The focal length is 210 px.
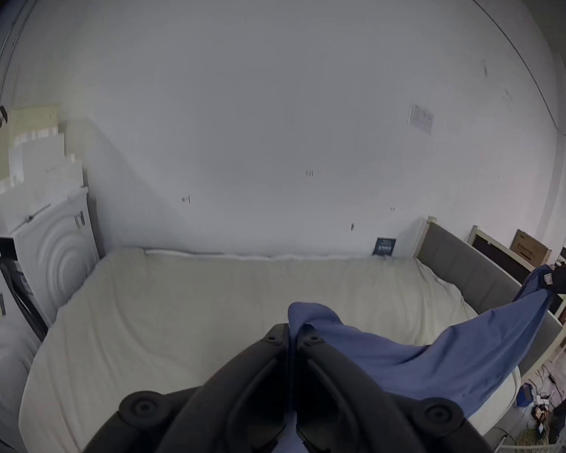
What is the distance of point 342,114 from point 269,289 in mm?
945

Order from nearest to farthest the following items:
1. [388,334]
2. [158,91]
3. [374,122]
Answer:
[388,334] → [158,91] → [374,122]

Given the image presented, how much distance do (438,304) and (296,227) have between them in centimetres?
90.0

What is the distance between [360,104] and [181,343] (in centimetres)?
133.7

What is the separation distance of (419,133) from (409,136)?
0.302 ft

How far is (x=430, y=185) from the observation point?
122.2 centimetres

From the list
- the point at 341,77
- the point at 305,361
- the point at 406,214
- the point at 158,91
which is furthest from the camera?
the point at 406,214

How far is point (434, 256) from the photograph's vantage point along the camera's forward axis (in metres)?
1.136

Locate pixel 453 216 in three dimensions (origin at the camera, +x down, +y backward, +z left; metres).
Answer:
(-0.111, -1.368, -1.430)

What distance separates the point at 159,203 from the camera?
1014mm

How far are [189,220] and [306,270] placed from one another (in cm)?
68.5

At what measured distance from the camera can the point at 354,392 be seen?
5.0 centimetres

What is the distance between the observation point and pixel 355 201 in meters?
1.187

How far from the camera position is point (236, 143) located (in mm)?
973

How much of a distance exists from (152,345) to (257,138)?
975mm

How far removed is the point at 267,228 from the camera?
1166 millimetres

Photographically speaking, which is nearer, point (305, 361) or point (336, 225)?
point (305, 361)

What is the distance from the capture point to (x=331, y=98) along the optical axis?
0.938 m

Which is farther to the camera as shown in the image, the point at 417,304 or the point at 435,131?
the point at 435,131

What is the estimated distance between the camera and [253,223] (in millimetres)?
1141

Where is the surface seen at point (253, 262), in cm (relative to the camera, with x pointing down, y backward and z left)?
(18.2, -104.0, 15.3)

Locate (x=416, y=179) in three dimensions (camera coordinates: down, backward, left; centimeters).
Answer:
(-32.5, -118.8, -88.5)

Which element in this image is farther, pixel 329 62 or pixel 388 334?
pixel 329 62
